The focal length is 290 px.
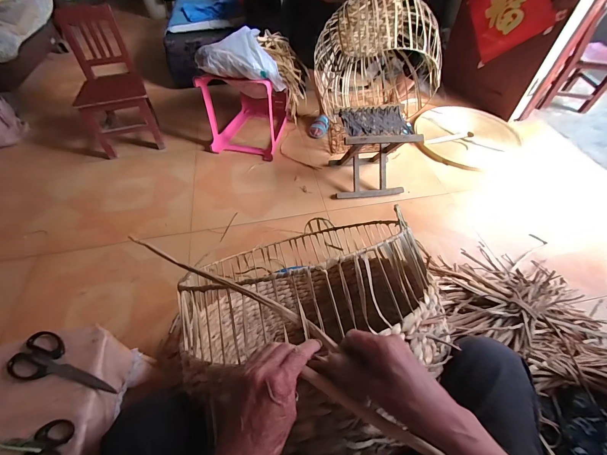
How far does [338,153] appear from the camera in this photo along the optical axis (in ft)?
4.964

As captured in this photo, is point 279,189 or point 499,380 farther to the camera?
point 279,189

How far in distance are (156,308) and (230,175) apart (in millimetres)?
714

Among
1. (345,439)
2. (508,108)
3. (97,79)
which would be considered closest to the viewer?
(345,439)

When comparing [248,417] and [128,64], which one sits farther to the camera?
[128,64]

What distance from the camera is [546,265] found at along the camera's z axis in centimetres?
108.3

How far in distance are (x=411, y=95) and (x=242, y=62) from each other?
0.858 metres

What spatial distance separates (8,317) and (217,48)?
1.213 m

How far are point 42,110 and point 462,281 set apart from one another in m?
2.429

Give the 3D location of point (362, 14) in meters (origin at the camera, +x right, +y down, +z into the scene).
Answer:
(0.233, -0.848, 1.140)

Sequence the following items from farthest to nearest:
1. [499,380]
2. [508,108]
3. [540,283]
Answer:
1. [508,108]
2. [540,283]
3. [499,380]

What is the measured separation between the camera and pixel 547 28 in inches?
54.90

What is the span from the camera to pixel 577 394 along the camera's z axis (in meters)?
0.776

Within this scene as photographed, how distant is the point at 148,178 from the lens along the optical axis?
4.645 feet

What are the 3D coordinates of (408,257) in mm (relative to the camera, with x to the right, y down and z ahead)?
(182, 52, 498)

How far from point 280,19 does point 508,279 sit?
1606mm

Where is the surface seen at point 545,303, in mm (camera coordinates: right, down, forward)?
(692, 218, 821)

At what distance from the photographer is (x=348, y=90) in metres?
1.532

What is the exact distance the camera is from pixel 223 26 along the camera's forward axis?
1793 millimetres

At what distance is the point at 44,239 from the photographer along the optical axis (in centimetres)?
117.2

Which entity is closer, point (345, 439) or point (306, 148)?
point (345, 439)

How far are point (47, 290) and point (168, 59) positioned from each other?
1.489 meters

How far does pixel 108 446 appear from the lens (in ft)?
1.289
